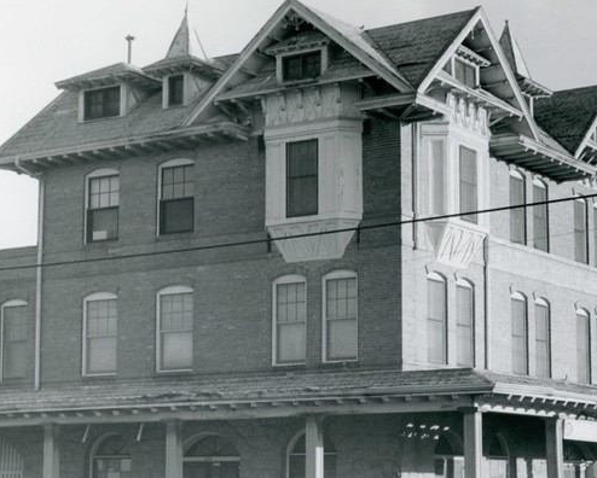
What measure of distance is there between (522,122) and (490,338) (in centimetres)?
475

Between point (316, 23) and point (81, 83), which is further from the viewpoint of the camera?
point (81, 83)

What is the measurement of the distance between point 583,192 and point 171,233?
10.1 meters

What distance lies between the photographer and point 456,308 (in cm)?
3004

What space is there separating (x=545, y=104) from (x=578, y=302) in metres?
4.90

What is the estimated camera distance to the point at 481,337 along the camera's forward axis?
100 ft

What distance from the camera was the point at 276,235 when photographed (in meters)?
30.0

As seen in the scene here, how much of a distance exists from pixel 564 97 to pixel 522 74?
1208 millimetres

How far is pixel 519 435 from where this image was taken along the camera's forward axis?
3110 cm

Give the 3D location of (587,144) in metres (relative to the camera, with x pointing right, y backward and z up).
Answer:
(6.74, -33.99, 2.21)

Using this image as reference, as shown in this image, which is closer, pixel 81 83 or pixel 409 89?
pixel 409 89

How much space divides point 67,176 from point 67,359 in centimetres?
417

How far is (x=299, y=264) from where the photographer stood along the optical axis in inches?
1174

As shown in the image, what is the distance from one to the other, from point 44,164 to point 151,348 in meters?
5.17

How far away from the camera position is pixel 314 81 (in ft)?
95.4

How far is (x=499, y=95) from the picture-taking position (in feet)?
102

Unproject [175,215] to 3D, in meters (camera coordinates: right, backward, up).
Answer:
(-2.67, -32.00, 0.51)

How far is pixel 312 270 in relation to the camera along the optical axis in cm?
2961

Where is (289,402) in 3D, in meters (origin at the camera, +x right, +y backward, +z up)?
(-0.17, -26.67, -2.98)

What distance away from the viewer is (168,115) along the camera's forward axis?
32672 millimetres
